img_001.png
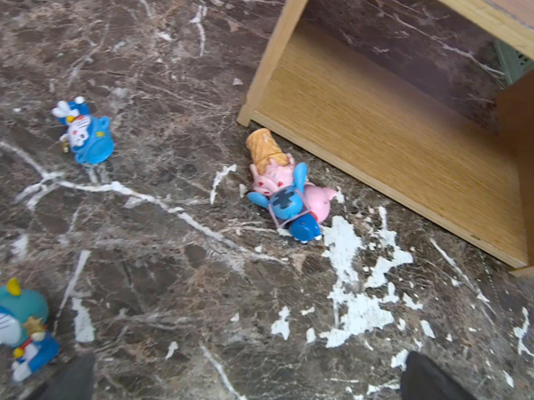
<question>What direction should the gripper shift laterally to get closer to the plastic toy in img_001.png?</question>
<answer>left</answer>
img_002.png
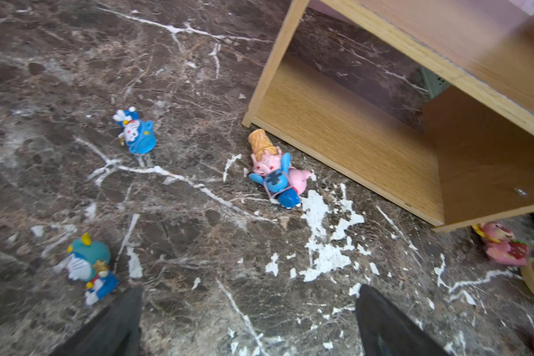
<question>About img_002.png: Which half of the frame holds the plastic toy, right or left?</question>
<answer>left</answer>
